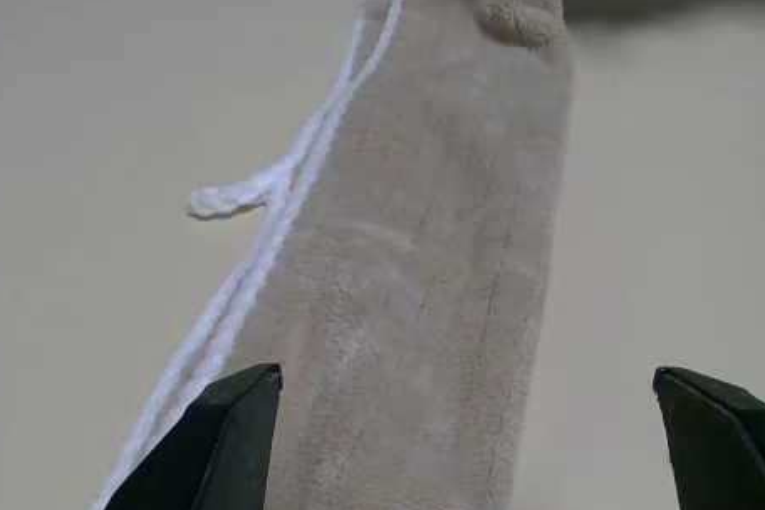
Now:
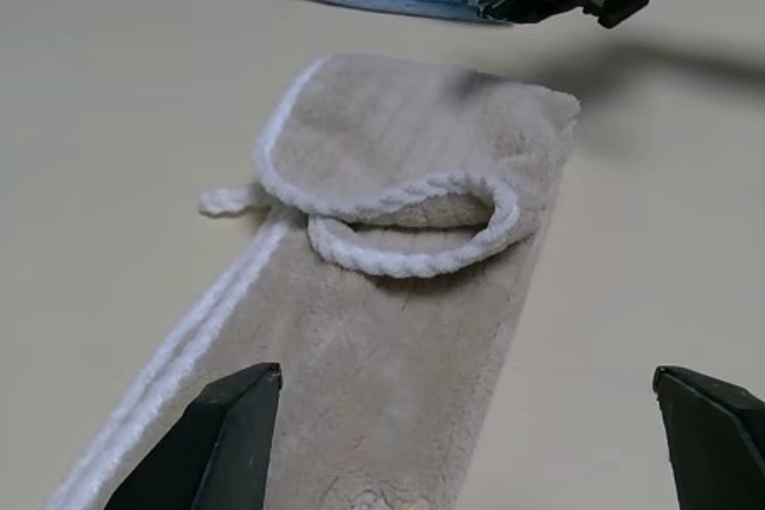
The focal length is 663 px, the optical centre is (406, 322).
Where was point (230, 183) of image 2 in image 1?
[220, 182]
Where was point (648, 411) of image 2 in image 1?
hidden
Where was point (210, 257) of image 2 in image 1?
[207, 265]
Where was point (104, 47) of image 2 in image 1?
[61, 37]
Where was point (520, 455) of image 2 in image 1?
[561, 455]
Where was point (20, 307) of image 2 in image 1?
[7, 336]
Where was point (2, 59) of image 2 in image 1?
out of view
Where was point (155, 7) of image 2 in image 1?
out of view
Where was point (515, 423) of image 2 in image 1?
[552, 421]
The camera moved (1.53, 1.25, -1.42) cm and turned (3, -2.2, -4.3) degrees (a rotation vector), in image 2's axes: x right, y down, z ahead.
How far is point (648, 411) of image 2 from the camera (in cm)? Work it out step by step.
Same point in image 1: hidden, so can't triangulate
Depth by eye ~ 22.6 cm
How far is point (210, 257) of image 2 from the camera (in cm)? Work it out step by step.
Same point in image 1: (207, 265)
Lens distortion: small
Corrected for the turn = (207, 265) rotated by (-3, 2.2, 4.3) degrees = (239, 287)
Disparity in y = 287 - 257 = 30 px
Pixels from centre = 287 - 322 = -35 px
Depth = (focal length * move down - pixels from centre * move ahead) / disparity = (663 * 1.25 - (-35) * (-1.42)) / 30 = (828.75 - 49.7) / 30 = 779.05 / 30 = 26.0 cm
